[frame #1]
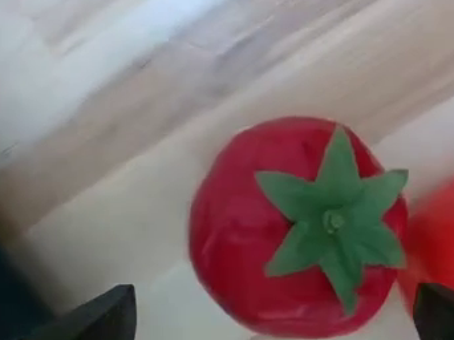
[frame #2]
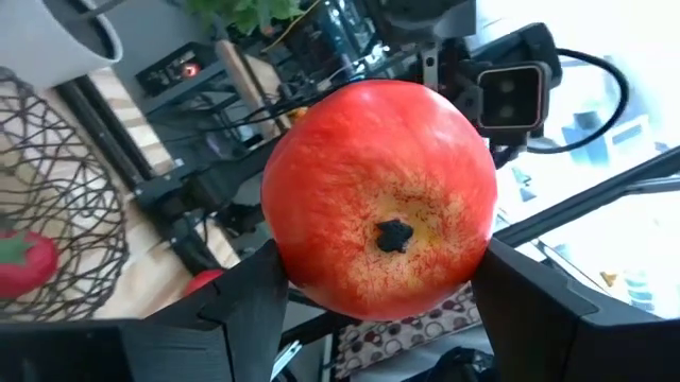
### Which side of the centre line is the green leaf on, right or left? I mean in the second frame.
Left

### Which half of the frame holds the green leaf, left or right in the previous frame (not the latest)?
Right

